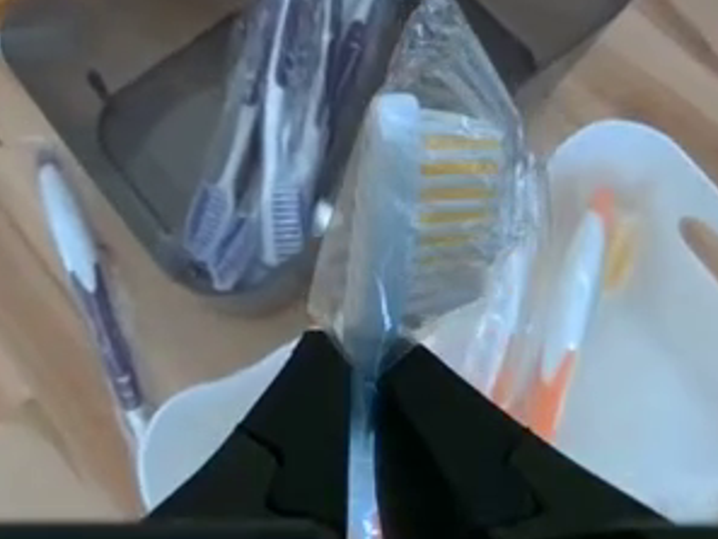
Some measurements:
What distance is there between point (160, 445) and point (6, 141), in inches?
7

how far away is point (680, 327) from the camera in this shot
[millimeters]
290

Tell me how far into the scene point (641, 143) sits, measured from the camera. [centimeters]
26

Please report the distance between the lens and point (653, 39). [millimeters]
359

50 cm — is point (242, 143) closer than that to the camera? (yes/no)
yes

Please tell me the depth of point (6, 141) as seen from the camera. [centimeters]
33

